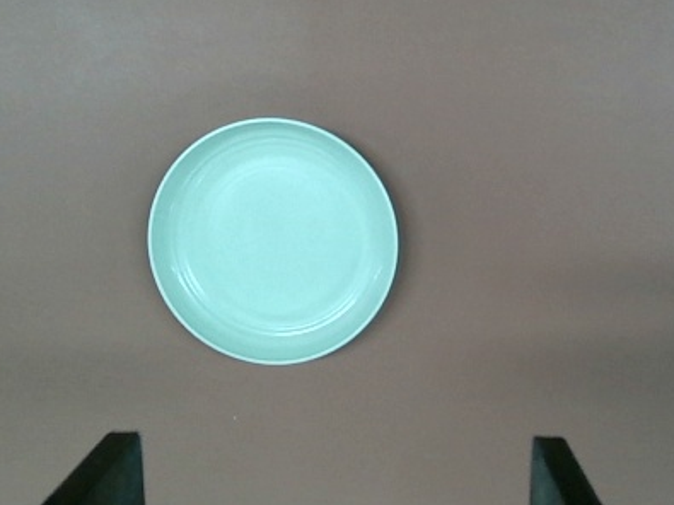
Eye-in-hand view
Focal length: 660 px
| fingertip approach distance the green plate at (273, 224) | 38.0 centimeters |
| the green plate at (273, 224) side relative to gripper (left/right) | Left |
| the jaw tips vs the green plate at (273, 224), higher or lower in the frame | Lower |
